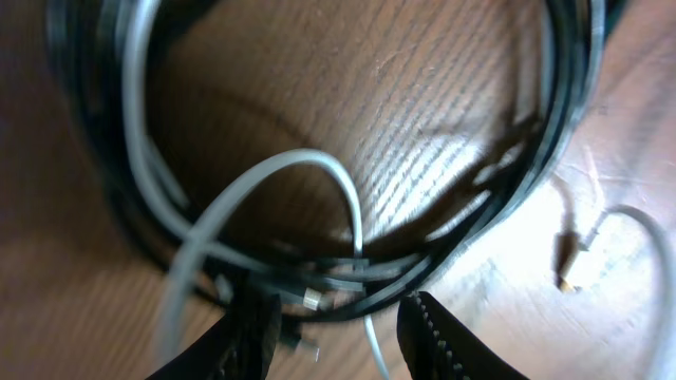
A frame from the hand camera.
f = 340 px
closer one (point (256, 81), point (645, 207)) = point (256, 81)
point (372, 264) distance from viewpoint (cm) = 12.6
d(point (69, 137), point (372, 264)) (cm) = 10.7
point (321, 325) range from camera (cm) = 13.5
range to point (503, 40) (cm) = 10.6
